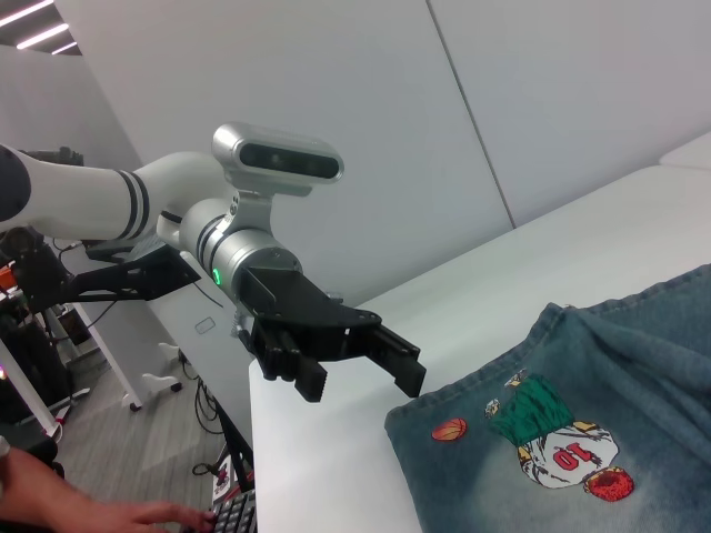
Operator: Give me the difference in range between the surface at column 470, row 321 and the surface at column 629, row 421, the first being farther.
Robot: About 25.2 centimetres
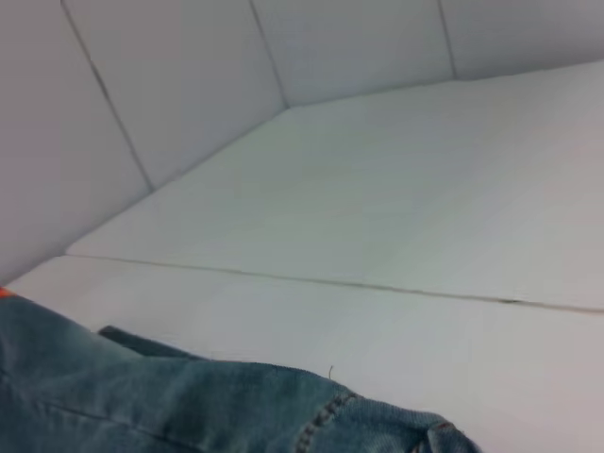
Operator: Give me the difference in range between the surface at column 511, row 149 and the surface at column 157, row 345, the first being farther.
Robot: About 12.4 centimetres
